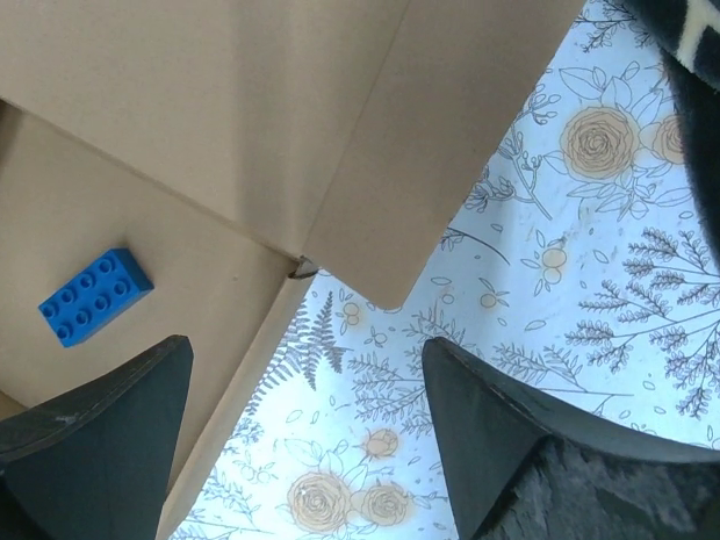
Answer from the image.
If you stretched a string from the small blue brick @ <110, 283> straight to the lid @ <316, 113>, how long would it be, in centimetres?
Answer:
Straight line: 17.3 centimetres.
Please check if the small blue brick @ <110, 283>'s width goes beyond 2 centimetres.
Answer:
Yes
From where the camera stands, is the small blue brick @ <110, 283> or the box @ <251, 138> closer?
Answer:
The box is closer to the camera.
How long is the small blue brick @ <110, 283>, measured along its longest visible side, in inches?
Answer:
Roughly 2.7 inches at its longest.
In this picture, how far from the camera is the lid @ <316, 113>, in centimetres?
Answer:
Looks like 20.3 centimetres.
